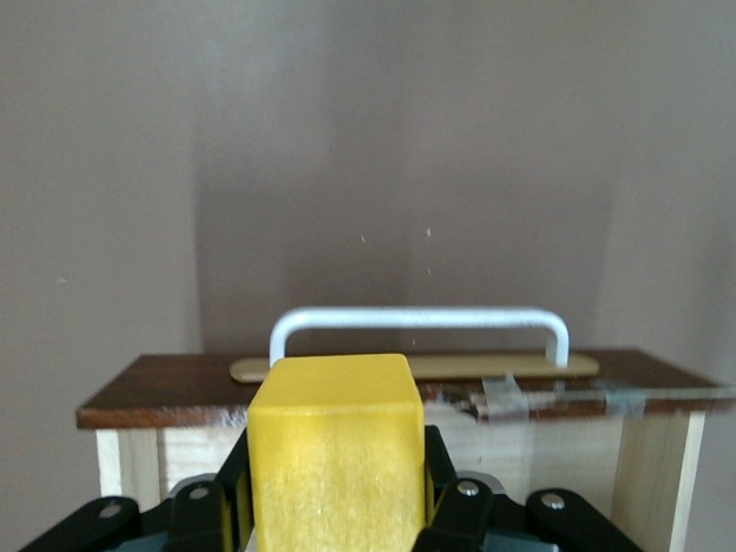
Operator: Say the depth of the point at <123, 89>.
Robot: 32.8 cm
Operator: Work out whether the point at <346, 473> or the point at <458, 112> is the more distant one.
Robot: The point at <458, 112>
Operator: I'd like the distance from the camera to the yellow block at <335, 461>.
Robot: 12.5 cm
